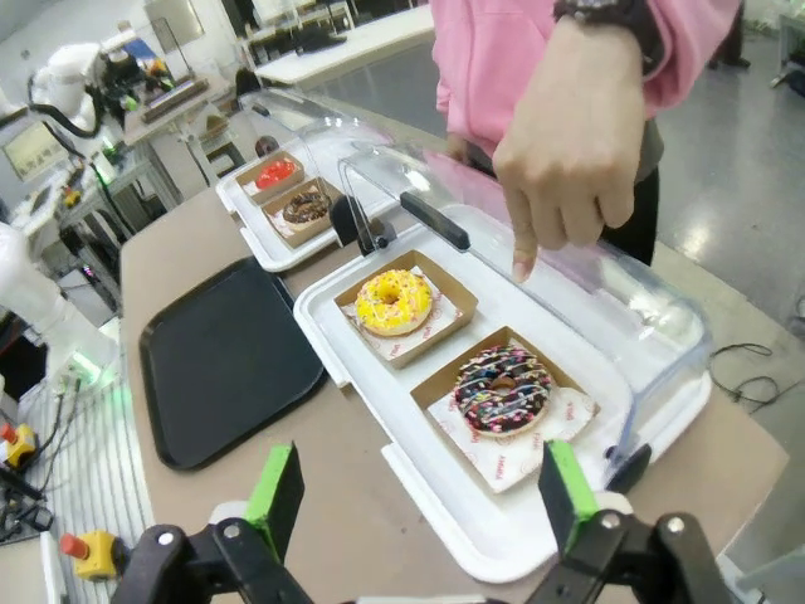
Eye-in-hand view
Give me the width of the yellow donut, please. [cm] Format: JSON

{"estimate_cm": 9.2}

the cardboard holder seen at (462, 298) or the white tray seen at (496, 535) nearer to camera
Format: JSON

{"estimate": "white tray"}

